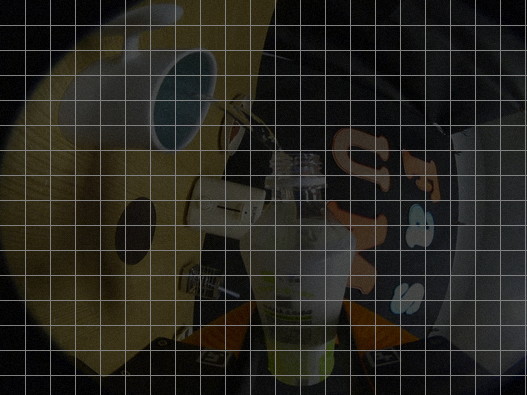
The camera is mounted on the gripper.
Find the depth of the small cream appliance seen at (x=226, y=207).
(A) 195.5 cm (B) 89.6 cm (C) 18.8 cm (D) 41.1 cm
D
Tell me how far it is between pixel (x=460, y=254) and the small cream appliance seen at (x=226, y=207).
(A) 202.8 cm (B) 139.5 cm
B
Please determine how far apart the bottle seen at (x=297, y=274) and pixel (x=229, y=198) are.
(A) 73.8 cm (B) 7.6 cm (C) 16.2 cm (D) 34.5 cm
D
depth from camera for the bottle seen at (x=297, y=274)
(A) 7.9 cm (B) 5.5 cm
A
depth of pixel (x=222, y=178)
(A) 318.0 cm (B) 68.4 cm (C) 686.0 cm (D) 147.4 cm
B
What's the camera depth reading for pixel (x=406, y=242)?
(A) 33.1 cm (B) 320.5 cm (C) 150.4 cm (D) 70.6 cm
D
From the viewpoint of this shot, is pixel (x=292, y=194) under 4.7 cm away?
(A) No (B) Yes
A
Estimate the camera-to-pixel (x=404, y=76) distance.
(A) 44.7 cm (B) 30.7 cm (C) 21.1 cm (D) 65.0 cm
D
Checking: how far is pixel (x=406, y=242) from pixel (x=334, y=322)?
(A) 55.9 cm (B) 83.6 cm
B
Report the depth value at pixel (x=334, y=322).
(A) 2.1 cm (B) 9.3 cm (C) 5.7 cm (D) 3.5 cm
B
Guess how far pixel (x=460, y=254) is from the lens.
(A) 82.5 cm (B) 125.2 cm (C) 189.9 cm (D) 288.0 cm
A
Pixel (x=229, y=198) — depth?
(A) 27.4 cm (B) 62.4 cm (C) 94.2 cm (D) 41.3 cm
D
